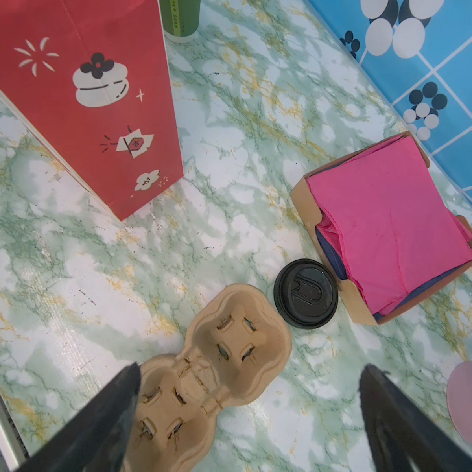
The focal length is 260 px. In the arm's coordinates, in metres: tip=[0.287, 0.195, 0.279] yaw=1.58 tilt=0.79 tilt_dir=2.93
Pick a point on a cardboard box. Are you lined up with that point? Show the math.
Cardboard box: at (357, 303)
Where the gripper would land if lowered straight down: (201, 339)
Gap right in the picture: about 0.206 m
Gap up in the picture: about 0.041 m
Picture right, in the arm's axes = (cos(yaw), sin(yaw)) = (cos(1.58), sin(1.58)) = (-0.009, 1.000)
Picture up, in the arm's axes = (-sin(yaw), cos(yaw)) = (-1.000, -0.009)
Move = gap right * picture right + gap up * picture up = 0.206 * (-0.009, 1.000) + 0.041 * (-1.000, -0.009) = (-0.043, 0.206) m
Goal = tip + move = (0.287, 0.195) + (-0.043, 0.206) = (0.244, 0.401) m
Distance to move = sqrt((-0.043)^2 + 0.206^2) = 0.210 m
Lined up (within 0.02 m)? 0.210 >= 0.02, so no
